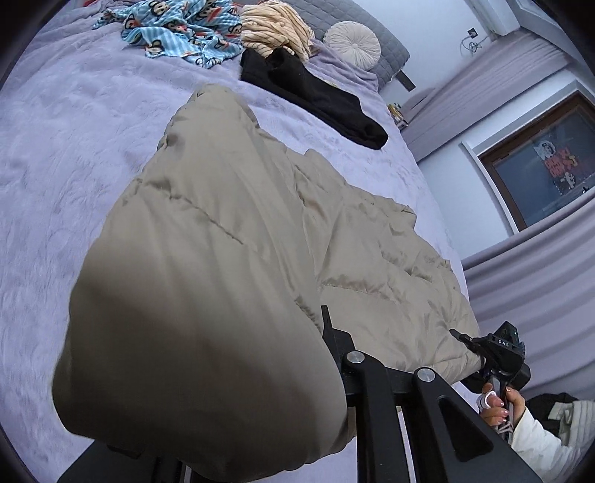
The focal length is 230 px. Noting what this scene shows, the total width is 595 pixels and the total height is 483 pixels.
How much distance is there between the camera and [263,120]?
1.161 feet

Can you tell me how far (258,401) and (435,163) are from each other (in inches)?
68.93

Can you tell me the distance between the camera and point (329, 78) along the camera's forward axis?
2.458ft

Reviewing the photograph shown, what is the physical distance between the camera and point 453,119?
3.569ft

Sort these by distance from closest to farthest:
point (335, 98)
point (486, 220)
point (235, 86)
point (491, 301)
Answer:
point (235, 86) → point (335, 98) → point (491, 301) → point (486, 220)

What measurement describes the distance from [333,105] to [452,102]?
1.29 metres

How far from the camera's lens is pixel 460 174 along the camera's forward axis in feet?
3.79

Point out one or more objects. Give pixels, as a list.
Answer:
- lilac bedspread [74, 149]

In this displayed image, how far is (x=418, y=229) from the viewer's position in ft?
1.88

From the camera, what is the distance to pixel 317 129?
45.7 centimetres

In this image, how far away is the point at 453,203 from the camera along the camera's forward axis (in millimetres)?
1161

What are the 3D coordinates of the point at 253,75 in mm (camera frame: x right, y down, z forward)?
(-98, -380, 370)

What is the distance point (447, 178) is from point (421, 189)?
776 mm

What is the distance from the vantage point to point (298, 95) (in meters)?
0.46

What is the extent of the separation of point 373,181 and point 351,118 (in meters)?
0.22

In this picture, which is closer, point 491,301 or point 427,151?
point 491,301

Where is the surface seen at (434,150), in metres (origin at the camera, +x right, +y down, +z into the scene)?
(0.979, -0.757, 1.324)

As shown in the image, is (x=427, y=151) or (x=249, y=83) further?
(x=427, y=151)
